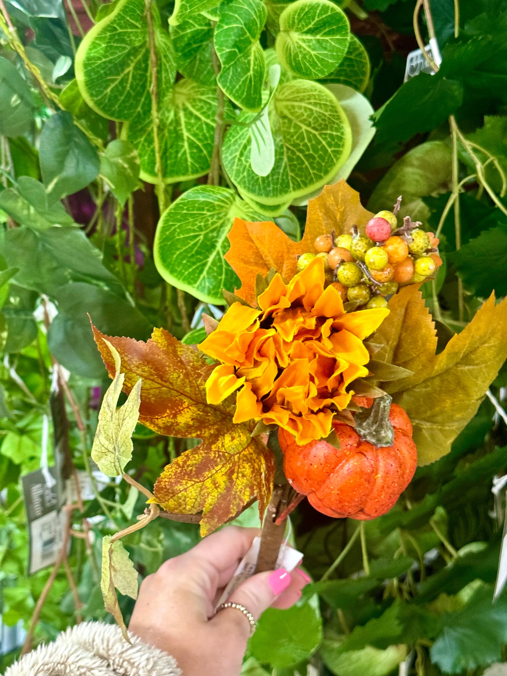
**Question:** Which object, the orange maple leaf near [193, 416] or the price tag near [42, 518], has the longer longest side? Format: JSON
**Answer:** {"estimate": "orange maple leaf"}

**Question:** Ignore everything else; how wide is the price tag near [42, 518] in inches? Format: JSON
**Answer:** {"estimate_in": 1.3}

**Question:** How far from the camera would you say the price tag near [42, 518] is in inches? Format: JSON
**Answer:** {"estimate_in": 21.4}

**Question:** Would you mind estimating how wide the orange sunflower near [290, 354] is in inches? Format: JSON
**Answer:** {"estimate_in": 3.4}

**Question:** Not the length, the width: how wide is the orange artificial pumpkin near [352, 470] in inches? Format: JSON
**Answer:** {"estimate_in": 2.4}

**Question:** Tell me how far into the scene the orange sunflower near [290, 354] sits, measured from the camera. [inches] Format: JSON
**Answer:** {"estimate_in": 10.1}

